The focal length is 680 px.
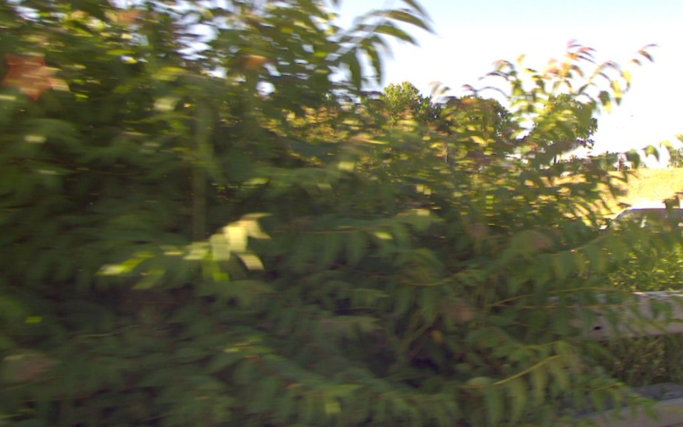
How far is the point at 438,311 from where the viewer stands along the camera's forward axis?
2233 millimetres

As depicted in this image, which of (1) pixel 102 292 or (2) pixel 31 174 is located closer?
(2) pixel 31 174

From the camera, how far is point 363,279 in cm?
197

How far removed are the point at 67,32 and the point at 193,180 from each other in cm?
52

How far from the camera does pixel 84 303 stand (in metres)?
1.97

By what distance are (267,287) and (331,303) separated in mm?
474

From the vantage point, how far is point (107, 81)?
201 centimetres

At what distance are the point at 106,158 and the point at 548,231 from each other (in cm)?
140

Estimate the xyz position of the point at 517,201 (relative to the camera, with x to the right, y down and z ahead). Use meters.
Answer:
(0.74, -0.05, 2.80)

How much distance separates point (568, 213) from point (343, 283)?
993 mm

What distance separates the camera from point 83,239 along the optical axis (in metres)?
1.88

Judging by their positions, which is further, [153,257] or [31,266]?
[31,266]

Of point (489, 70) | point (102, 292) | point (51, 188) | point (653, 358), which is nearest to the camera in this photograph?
point (51, 188)

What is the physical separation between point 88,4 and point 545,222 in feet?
5.13

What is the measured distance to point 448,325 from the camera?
7.83ft

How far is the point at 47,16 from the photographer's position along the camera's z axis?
2.16m

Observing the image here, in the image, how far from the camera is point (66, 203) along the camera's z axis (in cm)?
197

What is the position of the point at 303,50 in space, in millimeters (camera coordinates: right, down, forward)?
(-102, -424, 1847)

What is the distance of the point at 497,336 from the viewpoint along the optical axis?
2211 millimetres

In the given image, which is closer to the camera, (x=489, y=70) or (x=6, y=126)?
(x=6, y=126)

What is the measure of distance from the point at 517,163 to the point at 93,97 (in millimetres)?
1307

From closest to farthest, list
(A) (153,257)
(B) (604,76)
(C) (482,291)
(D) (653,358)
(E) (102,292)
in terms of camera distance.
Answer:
(A) (153,257), (E) (102,292), (C) (482,291), (B) (604,76), (D) (653,358)

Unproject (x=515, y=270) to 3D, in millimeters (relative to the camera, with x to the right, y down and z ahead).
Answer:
(547, 170, 2081)
